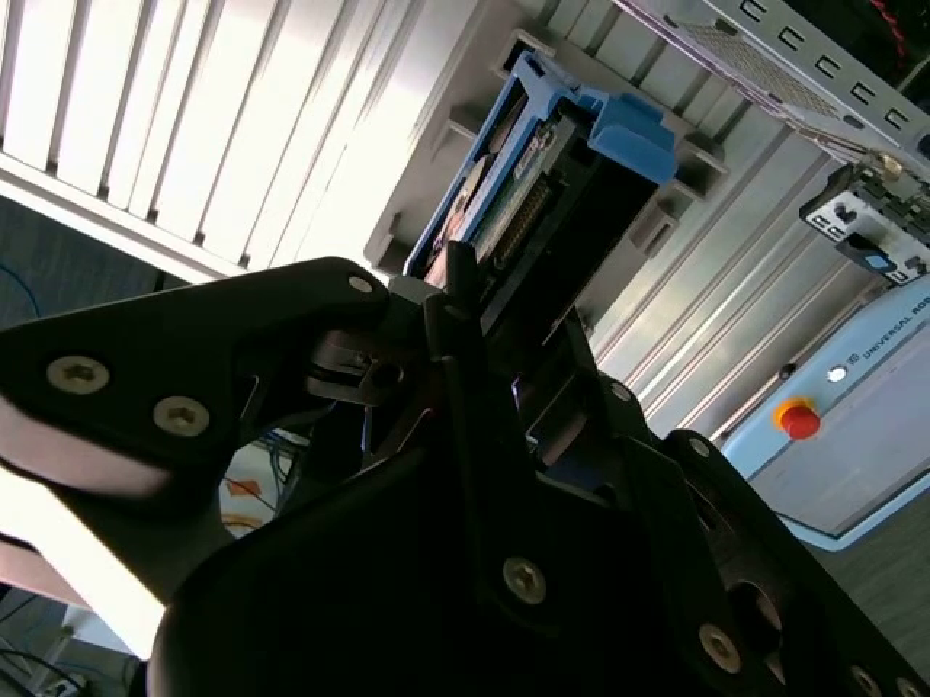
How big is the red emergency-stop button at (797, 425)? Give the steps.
Physical size ≈ 3.7 cm
Edges: (797, 398), (797, 440)
Size in the image = 440 - 398 = 42 px
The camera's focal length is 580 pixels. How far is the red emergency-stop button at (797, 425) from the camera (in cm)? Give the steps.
Distance = focal length × physical size / size in the image = 580 × 3.7 / 42 = 51.1 cm
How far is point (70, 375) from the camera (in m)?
0.070
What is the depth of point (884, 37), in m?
0.251
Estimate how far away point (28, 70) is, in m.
0.411
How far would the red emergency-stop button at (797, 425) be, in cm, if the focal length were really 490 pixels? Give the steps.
Distance = focal length × physical size / size in the image = 490 × 3.7 / 42 = 43.2 cm
